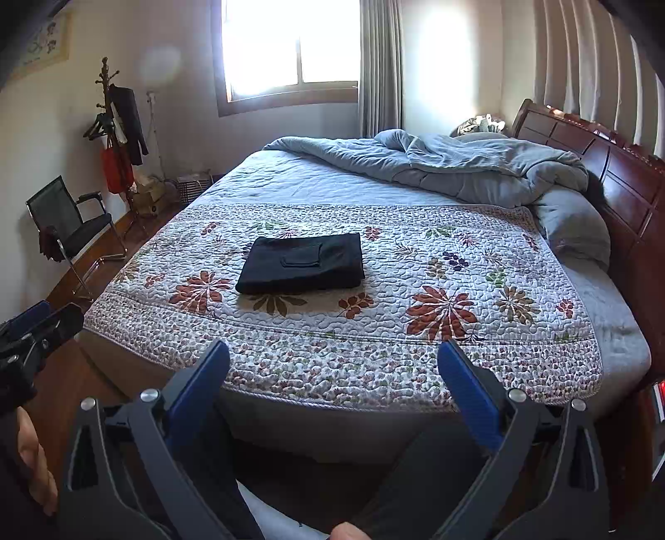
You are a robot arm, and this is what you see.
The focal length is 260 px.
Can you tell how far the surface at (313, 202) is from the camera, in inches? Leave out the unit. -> 41.2
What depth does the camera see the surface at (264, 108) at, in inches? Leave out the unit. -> 77.6
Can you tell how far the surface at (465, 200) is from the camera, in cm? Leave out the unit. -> 95.8
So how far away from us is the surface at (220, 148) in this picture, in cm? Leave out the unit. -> 222.1
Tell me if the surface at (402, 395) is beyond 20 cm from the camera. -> yes
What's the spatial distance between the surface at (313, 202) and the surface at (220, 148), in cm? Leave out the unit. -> 188.1
